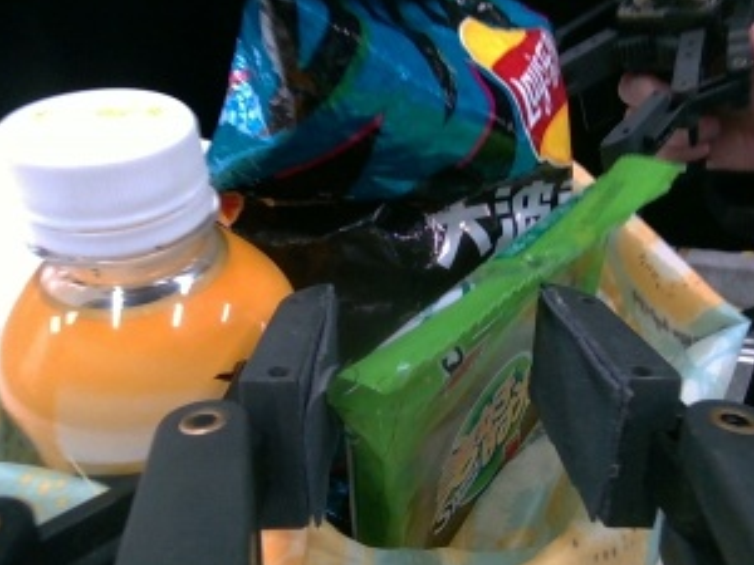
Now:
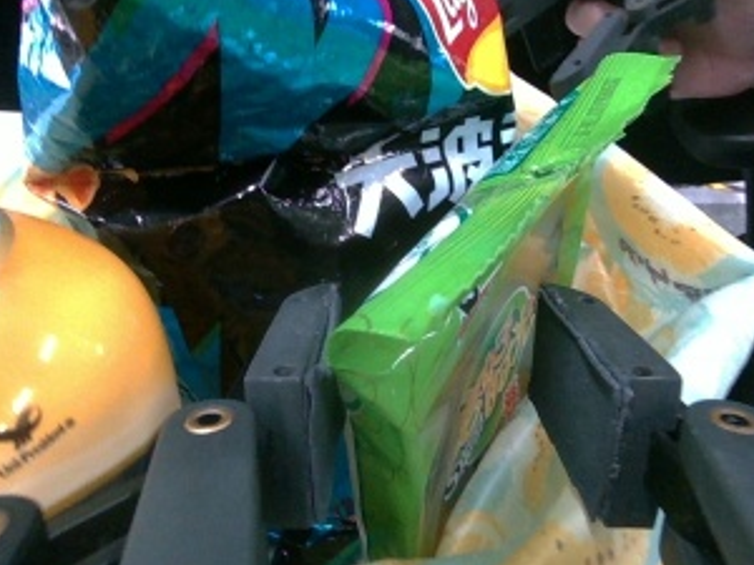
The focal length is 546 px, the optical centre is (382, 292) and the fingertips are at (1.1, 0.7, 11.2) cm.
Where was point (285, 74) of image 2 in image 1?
[418, 145]
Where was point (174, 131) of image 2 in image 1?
[322, 177]
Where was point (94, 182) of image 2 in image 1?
[239, 204]
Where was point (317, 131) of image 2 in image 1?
[426, 185]
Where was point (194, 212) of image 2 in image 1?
[318, 235]
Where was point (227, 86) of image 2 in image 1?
[376, 151]
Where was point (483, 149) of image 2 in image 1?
[543, 206]
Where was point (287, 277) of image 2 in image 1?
[373, 292]
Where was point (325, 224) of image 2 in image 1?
[416, 255]
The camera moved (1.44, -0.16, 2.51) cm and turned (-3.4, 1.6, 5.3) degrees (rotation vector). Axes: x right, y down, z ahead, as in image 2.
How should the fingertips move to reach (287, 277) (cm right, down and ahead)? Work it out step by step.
Same point in image 1: (373, 292)
Lens distortion: small
Without the rotation = (373, 292) rotated by (3.4, -1.6, -5.3) degrees = (356, 261)
Disparity in x = 356 − 287 = 69 px
Pixels from centre = 356 − 382 = -26 px
Depth = (focal length × move right − pixels from centre × move ahead) ÷ disparity = (546 × 1.44 − (-26) × 2.51) ÷ 69 = (786.24 − (-65.26)) ÷ 69 = 851.5 ÷ 69 = 12.3 cm
Right of the camera = (x − centre x) × depth ÷ focal length = (287 − 382) × 12.3 ÷ 546 = -2.1 cm
Down from the camera = (y − centre y) × depth ÷ focal length = (277 − 292) × 12.3 ÷ 546 = -0.3 cm
Offset = (right, down, depth) − fingertips = (-2.1, -0.3, 12.3) − (1.1, 0.7, 11.2) = (-3.2, -1.0, 1.1) cm
Between the fingers? maybe
